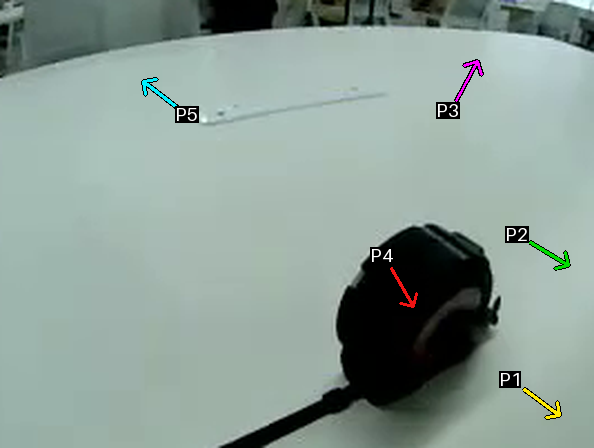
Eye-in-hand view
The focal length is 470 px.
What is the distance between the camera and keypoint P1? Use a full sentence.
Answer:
The camera is separated from keypoint P1 by 222 mm.
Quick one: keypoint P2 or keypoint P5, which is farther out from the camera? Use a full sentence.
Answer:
In terms of distance to the camera, between keypoint P5 and keypoint P2 the larger belongs to keypoint P5.
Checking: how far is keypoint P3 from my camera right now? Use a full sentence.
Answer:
From the viewpoint of this photo, keypoint P3 is 1017 mm away.
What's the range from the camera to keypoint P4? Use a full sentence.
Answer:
The z-distance from the camera to keypoint P4 is 210 mm.
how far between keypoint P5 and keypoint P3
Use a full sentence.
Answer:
The 3D distance between keypoint P5 and keypoint P3 comes to 748 mm.
